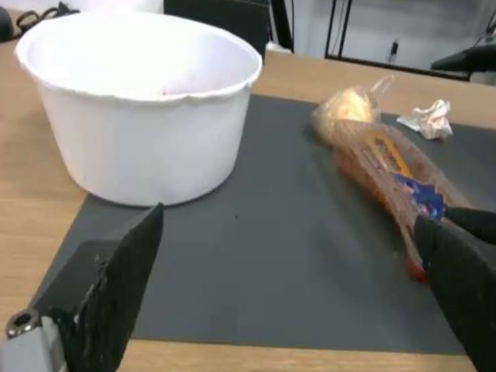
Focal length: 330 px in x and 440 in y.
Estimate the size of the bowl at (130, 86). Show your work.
Physical size ~ 20.7 cm
Edge pixels: (102, 198), (150, 13)
Apparent size = sqrt((150 - 102)**2 + (198 - 13)**2) = 191 px
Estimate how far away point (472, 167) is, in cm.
47.8
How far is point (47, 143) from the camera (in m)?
0.366
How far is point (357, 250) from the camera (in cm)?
31.6
